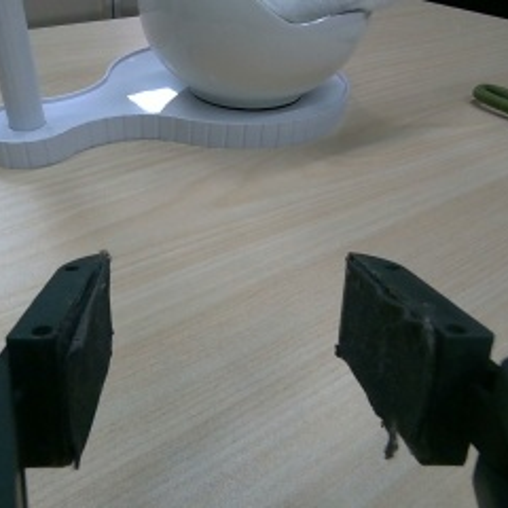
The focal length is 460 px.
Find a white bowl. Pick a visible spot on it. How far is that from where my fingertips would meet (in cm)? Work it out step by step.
Where the fingertips would meet: pixel (229, 284), depth ≈ 11.4 cm
White bowl: pixel (250, 58), depth ≈ 23.4 cm
Forward = object depth - fingertip depth = 23.4 - 11.4 = 12.0 cm
Right of the fingertips ≈ 2.1 cm
Down from the fingertips ≈ -10.8 cm
Distance = √(forward² + right² + down²) = √(12.0² + 2.1² + (-10.8)²) = 16.3 cm
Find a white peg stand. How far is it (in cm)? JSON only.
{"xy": [138, 104], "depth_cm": 27.9}
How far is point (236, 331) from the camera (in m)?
0.163
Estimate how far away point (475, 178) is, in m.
0.251
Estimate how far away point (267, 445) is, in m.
0.130
